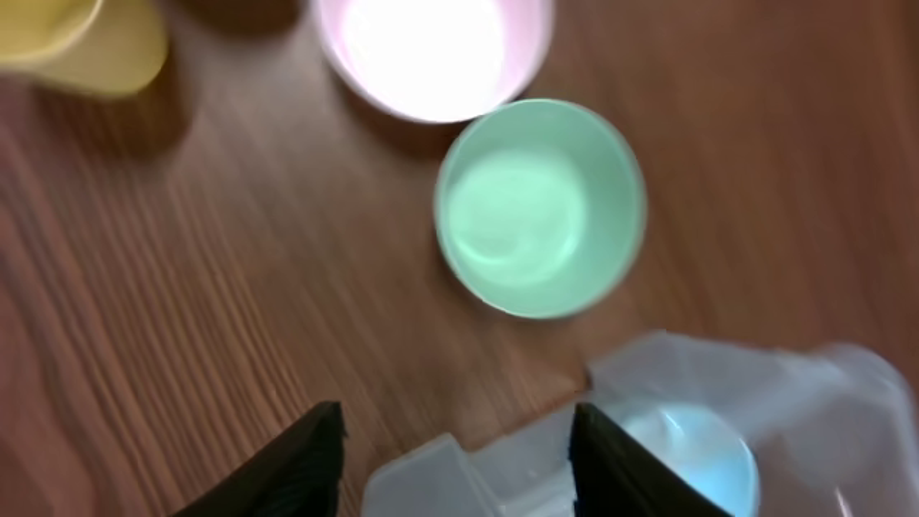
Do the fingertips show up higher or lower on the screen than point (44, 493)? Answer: Higher
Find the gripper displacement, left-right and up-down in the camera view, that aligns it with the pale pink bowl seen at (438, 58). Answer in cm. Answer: Left: 1.3 centimeters; up: 5.8 centimeters
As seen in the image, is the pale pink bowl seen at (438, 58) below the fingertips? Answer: No
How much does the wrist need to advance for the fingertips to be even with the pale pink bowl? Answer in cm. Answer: 23.6 centimeters
